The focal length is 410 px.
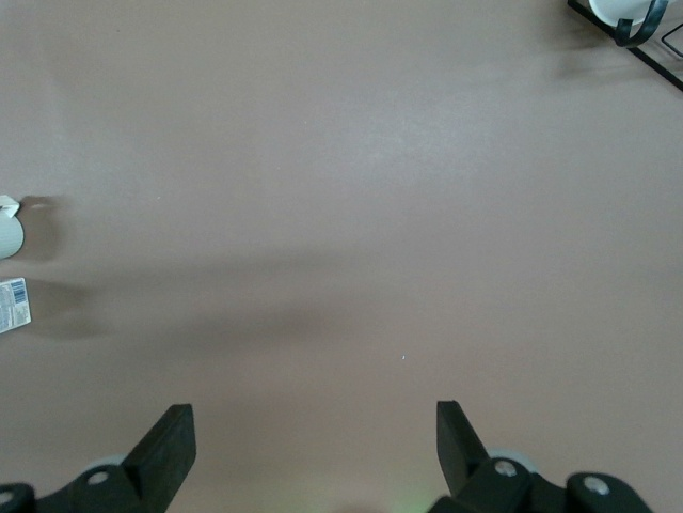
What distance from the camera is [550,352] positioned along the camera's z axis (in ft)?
2.082

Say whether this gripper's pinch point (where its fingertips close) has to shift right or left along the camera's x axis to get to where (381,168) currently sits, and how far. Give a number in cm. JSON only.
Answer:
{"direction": "right", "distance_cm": 6.4}

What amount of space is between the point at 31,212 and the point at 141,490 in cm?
65.9

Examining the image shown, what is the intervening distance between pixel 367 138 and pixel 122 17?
0.374m

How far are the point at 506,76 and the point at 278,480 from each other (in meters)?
0.711

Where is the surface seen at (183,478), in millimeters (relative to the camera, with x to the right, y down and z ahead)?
(-55, 75, 139)

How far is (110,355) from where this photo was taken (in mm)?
645

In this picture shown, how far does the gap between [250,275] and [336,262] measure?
0.132 meters

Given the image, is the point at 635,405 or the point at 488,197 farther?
the point at 635,405

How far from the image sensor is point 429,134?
582 mm

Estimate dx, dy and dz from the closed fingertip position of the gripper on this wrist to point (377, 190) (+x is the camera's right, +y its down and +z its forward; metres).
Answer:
(0.059, -0.157, 0.433)

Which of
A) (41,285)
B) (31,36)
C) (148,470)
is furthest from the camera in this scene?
(41,285)

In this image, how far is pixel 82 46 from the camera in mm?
568

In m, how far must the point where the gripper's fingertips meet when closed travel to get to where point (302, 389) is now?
0.511

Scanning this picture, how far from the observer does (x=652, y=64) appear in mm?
560

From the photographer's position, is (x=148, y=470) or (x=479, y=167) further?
(x=479, y=167)

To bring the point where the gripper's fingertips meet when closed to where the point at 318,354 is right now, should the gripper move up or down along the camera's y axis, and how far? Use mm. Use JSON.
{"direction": "down", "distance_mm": 89}

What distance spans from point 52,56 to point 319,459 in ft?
2.351

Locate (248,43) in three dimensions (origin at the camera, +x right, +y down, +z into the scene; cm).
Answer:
(-13.2, -29.6, 56.5)

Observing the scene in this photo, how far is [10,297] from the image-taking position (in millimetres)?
586

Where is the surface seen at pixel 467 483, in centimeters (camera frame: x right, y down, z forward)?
(3.1, 5.6, 10.2)

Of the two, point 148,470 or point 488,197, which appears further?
point 488,197

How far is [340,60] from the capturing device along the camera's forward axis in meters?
0.567

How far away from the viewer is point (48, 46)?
568 mm

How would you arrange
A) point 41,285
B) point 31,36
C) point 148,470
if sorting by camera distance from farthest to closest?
point 41,285 > point 31,36 > point 148,470

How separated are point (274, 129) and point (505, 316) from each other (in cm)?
43.9

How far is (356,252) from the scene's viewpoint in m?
0.613
